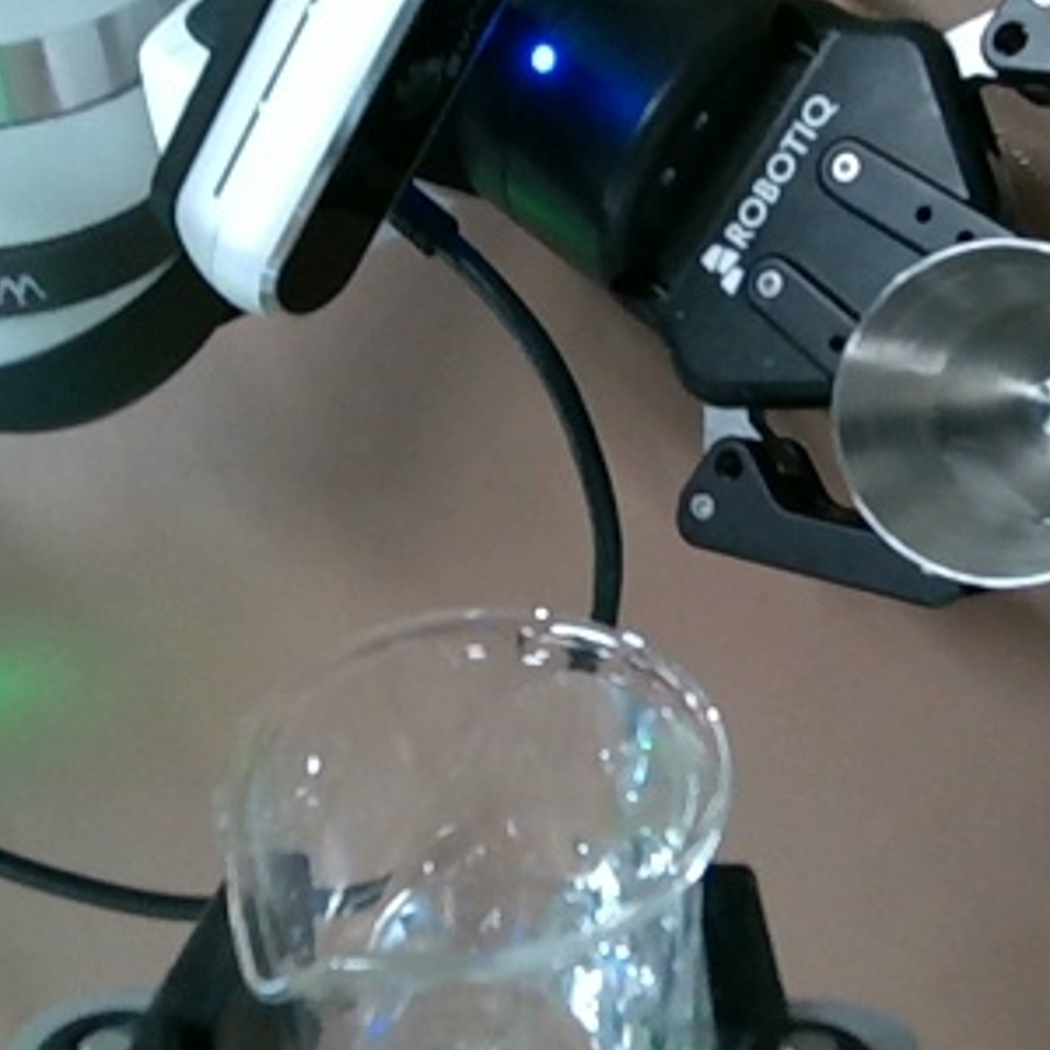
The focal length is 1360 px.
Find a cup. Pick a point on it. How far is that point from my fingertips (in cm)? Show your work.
Where the fingertips would meet: at (499, 936), depth ≈ 16.4 cm
Cup: at (467, 820), depth ≈ 17.1 cm
Ahead = object depth - fingertip depth = 17.1 - 16.4 = 0.7 cm
Right of the fingertips ≈ -0.5 cm
Down from the fingertips ≈ -1.2 cm
Total distance = √(ahead² + right² + down²) = √(0.7² + (-0.5)² + (-1.2)²) = 1.5 cm
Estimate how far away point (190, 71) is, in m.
0.249
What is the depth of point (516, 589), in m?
0.439
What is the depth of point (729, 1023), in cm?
12.4
